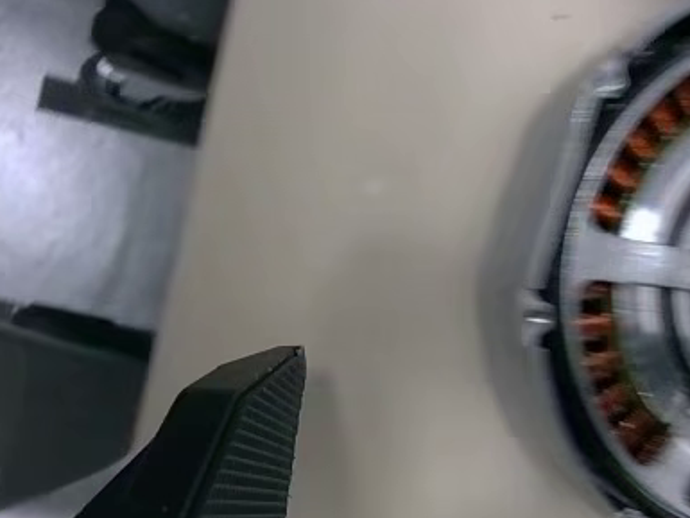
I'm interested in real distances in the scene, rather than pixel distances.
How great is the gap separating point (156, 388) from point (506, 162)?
0.071 meters

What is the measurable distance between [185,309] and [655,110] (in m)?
0.083

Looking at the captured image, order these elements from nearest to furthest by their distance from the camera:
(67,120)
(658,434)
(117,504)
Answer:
(117,504) < (658,434) < (67,120)

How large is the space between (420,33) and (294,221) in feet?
0.132

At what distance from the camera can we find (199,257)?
0.121 meters

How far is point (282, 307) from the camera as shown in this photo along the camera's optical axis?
0.122 metres

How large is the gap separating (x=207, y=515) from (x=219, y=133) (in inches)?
2.90

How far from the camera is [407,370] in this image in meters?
0.123

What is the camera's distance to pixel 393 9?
127mm

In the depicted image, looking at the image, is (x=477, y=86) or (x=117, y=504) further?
(x=477, y=86)

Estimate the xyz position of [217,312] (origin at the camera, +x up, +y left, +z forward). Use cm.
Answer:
(-0.9, 2.1, 12.1)

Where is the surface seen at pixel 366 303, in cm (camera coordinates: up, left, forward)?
(-0.8, -0.4, 12.3)

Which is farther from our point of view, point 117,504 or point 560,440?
point 560,440

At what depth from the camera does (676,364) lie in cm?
10.8

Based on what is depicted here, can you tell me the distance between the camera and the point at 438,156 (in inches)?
4.94

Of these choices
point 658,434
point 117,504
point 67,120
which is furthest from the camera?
point 67,120

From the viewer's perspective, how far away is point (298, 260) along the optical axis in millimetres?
123

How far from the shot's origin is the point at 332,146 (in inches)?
4.90

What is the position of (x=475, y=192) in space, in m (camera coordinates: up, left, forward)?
(0.012, -0.023, 0.125)

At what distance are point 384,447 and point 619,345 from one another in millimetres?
44

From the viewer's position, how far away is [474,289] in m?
0.124
